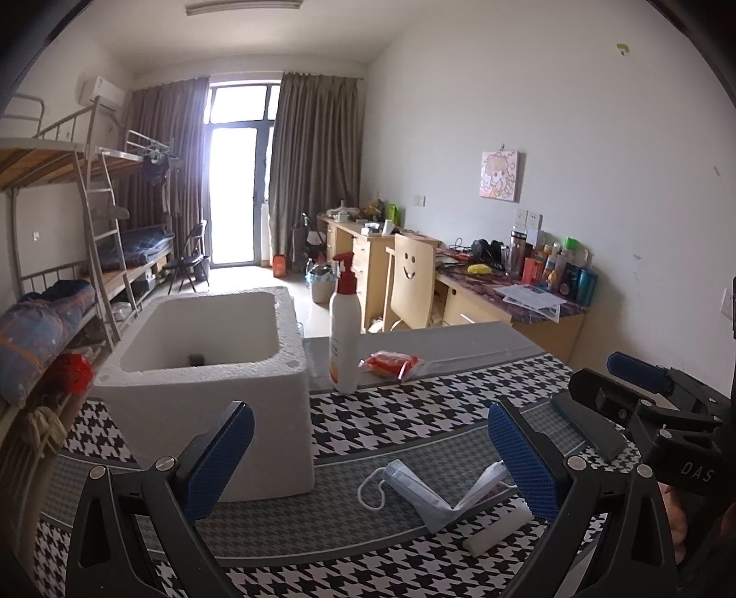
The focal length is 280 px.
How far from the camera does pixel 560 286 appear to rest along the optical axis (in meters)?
1.033

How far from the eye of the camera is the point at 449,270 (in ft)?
3.765

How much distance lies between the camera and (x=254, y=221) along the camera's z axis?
3433mm

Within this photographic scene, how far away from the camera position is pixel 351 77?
2830mm

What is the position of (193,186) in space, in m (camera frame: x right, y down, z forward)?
(-2.206, -1.681, 2.757)

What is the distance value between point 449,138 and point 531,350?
1.830 m

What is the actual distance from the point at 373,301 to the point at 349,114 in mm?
2867

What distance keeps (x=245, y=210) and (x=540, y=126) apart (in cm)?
348.9

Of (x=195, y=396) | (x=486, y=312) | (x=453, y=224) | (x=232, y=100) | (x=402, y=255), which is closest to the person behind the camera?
(x=195, y=396)

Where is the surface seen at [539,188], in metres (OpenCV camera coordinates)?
(0.858, -0.669, 1.131)

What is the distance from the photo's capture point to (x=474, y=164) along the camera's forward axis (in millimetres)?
1545

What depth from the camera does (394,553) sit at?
195 mm

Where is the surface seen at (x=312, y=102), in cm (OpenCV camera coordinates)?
(-75.8, -285.7, 285.2)

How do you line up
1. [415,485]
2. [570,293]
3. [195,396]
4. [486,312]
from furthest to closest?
[570,293]
[486,312]
[415,485]
[195,396]

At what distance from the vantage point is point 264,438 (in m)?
0.196

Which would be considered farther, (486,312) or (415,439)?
(486,312)

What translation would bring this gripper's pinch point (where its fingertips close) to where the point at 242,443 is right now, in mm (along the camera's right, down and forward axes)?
(-48, 11, -38)

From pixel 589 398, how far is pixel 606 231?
121.7cm

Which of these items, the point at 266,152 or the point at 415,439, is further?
the point at 266,152

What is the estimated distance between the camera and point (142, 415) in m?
0.149

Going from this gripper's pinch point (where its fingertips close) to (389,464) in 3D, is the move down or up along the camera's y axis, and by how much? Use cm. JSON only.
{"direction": "down", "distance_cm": 11.2}

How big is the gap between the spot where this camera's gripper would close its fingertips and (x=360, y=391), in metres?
0.297

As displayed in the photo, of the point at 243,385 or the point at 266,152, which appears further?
the point at 266,152

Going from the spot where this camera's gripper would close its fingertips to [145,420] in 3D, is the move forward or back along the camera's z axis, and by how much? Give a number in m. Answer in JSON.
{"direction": "forward", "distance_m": 0.020}

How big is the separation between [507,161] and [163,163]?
2937 mm

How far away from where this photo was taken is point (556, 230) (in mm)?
1092

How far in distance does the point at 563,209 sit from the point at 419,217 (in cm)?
137.2
